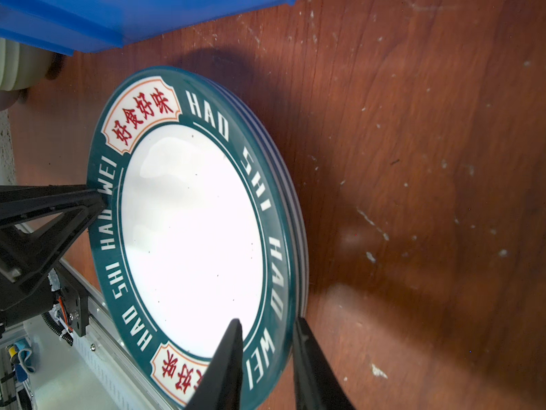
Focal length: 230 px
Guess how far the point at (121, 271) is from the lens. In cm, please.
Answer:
20.4
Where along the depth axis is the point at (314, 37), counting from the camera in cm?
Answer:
11.3
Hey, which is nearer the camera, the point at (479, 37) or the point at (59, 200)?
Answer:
point at (479, 37)
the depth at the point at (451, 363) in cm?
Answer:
10.2
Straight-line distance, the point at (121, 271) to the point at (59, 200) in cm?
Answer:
7.3
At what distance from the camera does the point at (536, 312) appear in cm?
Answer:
8.6
